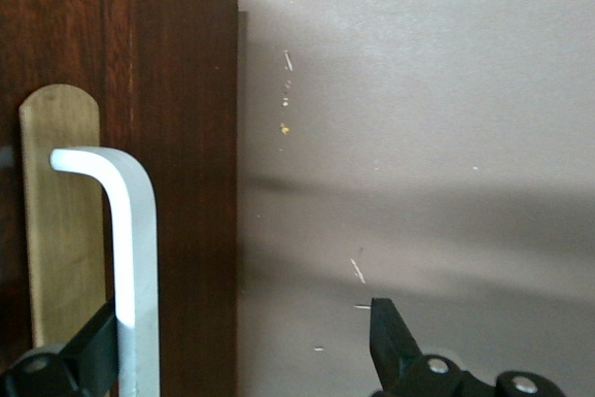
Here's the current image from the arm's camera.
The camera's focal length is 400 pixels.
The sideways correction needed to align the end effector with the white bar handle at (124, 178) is 4 cm to the left.
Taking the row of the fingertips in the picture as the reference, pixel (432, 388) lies below it.
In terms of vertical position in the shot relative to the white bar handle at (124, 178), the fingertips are further down.
